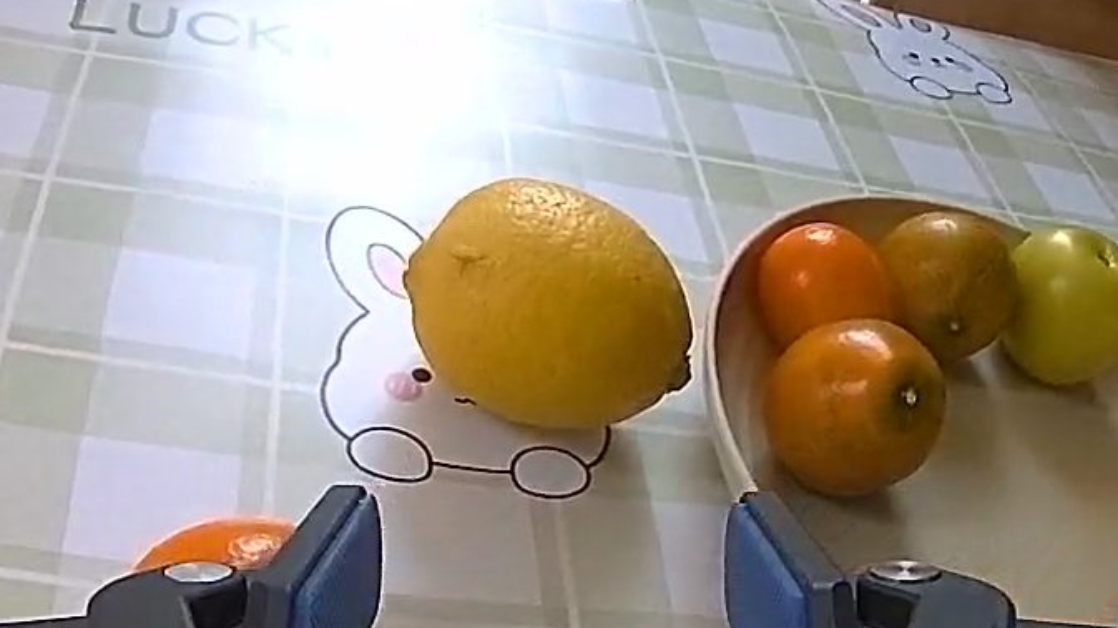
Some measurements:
Which way, left or right, should the robot turn its wrist to bring the green fruit at [1073, 281] to the middle of the picture?
right
If you cut the photo in half but wanted to keep the green fruit at [1073, 281], which half would you keep, left or right?
right
